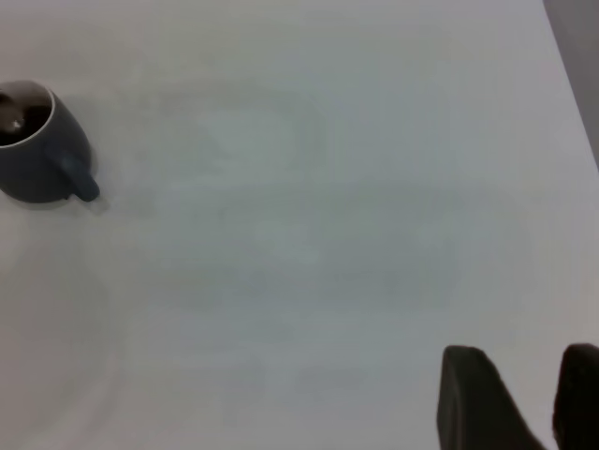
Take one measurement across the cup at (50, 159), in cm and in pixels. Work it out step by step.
Real span ~ 10.5 cm
Opposite edges: (50, 90), (50, 202)
Span in pixels = 202 - 90 = 112 px
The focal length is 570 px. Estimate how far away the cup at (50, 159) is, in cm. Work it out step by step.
Depth = focal length * real span / span in pixels = 570 * 10.5 / 112 = 53.4 cm
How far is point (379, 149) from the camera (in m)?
0.596
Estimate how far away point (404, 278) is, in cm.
52.3
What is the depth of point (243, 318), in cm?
50.0
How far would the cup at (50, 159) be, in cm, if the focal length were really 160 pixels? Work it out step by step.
Depth = focal length * real span / span in pixels = 160 * 10.5 / 112 = 15.0 cm
